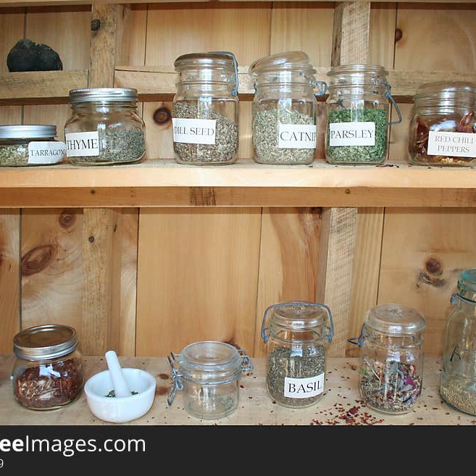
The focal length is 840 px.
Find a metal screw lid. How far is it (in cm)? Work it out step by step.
Location: (45, 342)
Edges: (13, 346), (77, 337)
Size in pixels = sqrt((77 - 13)^2 + (346 - 337)^2) = 65 px
Physical size ≈ 8.8 cm
Depth = focal length * physical size / size in pixels = 840 * 8.8 / 65 = 113.7 cm
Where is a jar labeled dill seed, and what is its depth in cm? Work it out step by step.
Location: (206, 109)
Edges: (203, 164), (208, 53)
Size in pixels = sqrt((208 - 203)^2 + (164 - 53)^2) = 111 px
Physical size ≈ 14.4 cm
Depth = focal length * physical size / size in pixels = 840 * 14.4 / 111 = 109.0 cm
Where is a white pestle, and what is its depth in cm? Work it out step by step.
Location: (117, 375)
Edges: (109, 351), (124, 395)
Size in pixels = sqrt((124 - 109)^2 + (395 - 351)^2) = 46 px
Physical size ≈ 6.4 cm
Depth = focal length * physical size / size in pixels = 840 * 6.4 / 46 = 116.9 cm
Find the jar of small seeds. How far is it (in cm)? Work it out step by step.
Location: (284, 108)
Edges: (284, 163), (285, 53)
Size in pixels = sqrt((285 - 284)^2 + (163 - 53)^2) = 110 px
Physical size ≈ 14.5 cm
Depth = focal length * physical size / size in pixels = 840 * 14.5 / 110 = 110.7 cm
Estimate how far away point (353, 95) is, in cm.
111.2
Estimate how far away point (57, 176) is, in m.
1.054
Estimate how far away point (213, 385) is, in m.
1.143
